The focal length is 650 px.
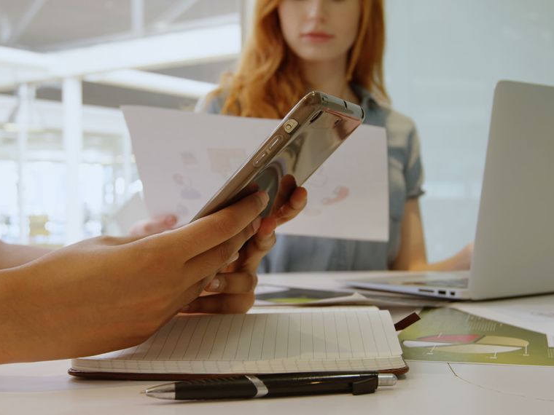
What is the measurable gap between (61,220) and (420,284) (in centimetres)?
248

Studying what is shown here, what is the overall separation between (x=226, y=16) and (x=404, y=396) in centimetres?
281

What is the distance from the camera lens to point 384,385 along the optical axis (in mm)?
460

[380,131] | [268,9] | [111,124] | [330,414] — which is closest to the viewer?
[330,414]

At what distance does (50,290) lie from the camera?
0.44 metres

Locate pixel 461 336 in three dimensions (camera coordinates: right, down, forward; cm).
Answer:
(19, 13, 65)

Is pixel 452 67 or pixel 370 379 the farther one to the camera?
pixel 452 67

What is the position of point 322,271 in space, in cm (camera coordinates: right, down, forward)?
(11, 16, 163)

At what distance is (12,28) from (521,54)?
1936 mm

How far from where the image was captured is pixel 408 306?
2.83 feet

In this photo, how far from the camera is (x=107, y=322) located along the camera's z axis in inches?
18.2

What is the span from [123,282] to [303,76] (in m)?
1.26

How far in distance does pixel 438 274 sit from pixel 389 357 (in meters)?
0.65

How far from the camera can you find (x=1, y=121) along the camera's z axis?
256 centimetres

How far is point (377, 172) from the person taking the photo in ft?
3.44

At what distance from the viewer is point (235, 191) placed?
49 cm

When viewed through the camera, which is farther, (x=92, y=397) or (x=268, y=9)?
(x=268, y=9)

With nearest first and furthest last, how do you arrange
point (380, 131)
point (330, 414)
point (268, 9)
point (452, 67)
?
point (330, 414) → point (380, 131) → point (268, 9) → point (452, 67)

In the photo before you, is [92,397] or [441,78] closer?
[92,397]

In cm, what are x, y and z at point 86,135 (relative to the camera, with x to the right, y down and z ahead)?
(-92, -35, 322)

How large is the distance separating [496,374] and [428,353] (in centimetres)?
9

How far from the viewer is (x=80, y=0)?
2.65 m

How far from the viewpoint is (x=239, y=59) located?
1.72m
